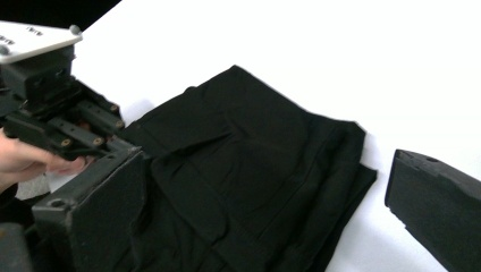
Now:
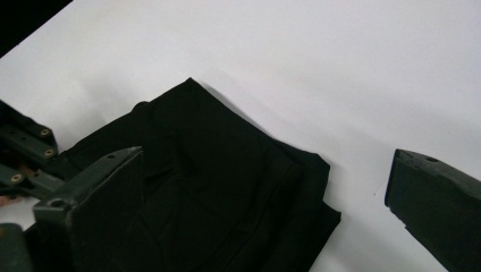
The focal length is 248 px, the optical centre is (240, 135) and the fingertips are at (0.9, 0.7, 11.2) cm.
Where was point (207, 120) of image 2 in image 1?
[252, 99]
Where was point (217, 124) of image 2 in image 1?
[261, 101]
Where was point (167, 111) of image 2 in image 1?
[216, 92]
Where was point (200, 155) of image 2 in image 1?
[248, 127]
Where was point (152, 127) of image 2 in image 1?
[205, 105]
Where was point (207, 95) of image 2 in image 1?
[251, 79]
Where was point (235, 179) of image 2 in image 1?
[282, 144]
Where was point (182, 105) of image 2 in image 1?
[229, 87]
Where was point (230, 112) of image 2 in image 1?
[273, 92]
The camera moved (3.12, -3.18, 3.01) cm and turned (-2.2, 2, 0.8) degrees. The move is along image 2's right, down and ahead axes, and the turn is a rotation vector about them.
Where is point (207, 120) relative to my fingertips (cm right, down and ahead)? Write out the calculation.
Match in image 1: (252, 99)
Lens distortion: small
With the camera's turn undone = (252, 99) rotated by (2.2, -2, -0.8) degrees = (243, 89)
Disparity in x = 243 - 207 = 36 px
Pixels from centre = 243 - 240 = 3 px
Depth = (focal length * move right - pixels from centre * move ahead) / disparity = (248 * 3.12 - 3 * 3.01) / 36 = (773.76 - 9.03) / 36 = 764.73 / 36 = 21.2 cm
Right of the camera = (x - centre x) * depth / focal length = (207 - 240) * 21.2 / 248 = -2.8 cm
Down from the camera = (y - centre y) * depth / focal length = (120 - 135) * 21.2 / 248 = -1.3 cm
Offset = (right, down, depth) - fingertips = (-2.8, -1.3, 21.2) - (0.9, 0.7, 11.2) = (-3.7, -2.0, 10.0) cm
Would the fingertips close on that exact spot? no
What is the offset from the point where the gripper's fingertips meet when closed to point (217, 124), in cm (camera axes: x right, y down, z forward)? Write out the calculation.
Match in image 1: (261, 101)
Lens distortion: small
With the camera's turn undone = (261, 101) rotated by (2.2, -2, -0.8) degrees = (252, 91)
Disparity in x = 252 - 217 = 35 px
Pixels from centre = 252 - 240 = 12 px
Depth = (focal length * move right - pixels from centre * move ahead) / disparity = (248 * 3.12 - 12 * 3.01) / 35 = (773.76 - 36.12) / 35 = 737.64 / 35 = 21.1 cm
Right of the camera = (x - centre x) * depth / focal length = (217 - 240) * 21.1 / 248 = -2.0 cm
Down from the camera = (y - centre y) * depth / focal length = (124 - 135) * 21.1 / 248 = -0.9 cm
Offset = (right, down, depth) - fingertips = (-2.0, -0.9, 21.1) - (0.9, 0.7, 11.2) = (-2.9, -1.6, 9.9) cm
Would the fingertips close on that exact spot? no
